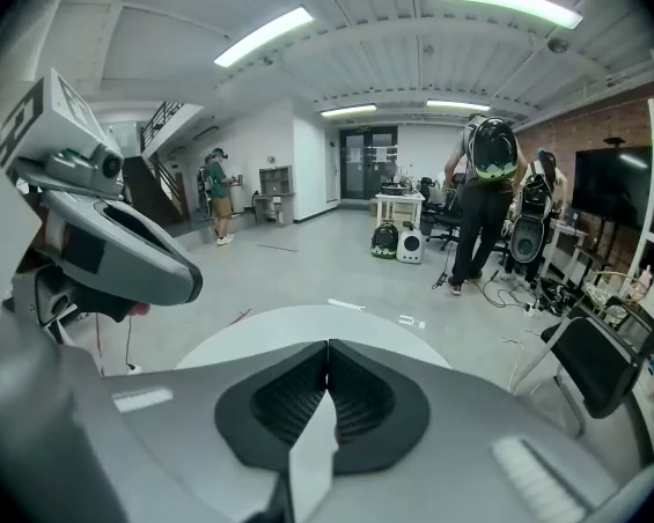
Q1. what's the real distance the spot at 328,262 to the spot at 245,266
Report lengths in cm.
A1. Looks like 100.5 centimetres.

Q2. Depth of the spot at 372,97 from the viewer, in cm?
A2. Close to 271.4 centimetres.

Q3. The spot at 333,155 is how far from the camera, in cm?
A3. Close to 459.0 centimetres.

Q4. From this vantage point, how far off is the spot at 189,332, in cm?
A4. I'd say 107.3 centimetres.

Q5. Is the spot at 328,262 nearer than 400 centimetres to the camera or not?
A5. Yes.

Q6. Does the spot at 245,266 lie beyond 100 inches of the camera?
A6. No.

